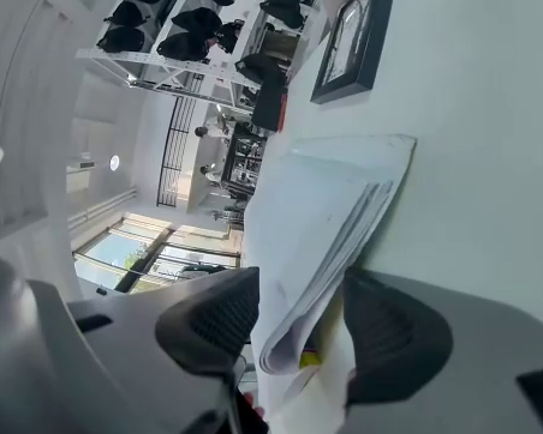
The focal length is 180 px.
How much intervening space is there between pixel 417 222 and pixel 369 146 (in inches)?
2.47

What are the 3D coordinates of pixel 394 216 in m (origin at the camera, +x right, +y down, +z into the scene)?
(0.063, 0.002, 0.081)

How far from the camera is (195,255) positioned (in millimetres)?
5005

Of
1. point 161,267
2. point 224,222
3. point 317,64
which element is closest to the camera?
point 317,64

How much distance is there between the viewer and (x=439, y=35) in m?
0.04

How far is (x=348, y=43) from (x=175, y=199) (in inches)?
283.39

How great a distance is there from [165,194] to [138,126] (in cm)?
248.9

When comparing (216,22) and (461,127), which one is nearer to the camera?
(461,127)

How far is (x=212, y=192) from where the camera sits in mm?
6425

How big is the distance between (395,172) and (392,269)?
5.1 centimetres

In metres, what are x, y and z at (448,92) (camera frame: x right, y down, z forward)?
(0.079, -0.053, 0.045)

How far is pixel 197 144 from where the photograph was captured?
573.4 centimetres

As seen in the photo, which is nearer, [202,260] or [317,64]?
[317,64]

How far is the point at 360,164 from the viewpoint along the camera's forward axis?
0.372ft

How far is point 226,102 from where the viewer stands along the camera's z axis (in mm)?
1216

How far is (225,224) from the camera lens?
5852mm

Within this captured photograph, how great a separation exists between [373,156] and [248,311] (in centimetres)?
11.8

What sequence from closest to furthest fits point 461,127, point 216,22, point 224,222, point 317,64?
1. point 461,127
2. point 317,64
3. point 216,22
4. point 224,222

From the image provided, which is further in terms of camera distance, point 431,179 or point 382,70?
point 382,70

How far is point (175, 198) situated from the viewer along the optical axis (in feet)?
20.85

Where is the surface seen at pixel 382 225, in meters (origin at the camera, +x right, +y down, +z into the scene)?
(0.068, 0.008, 0.100)

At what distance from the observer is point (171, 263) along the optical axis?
4382mm
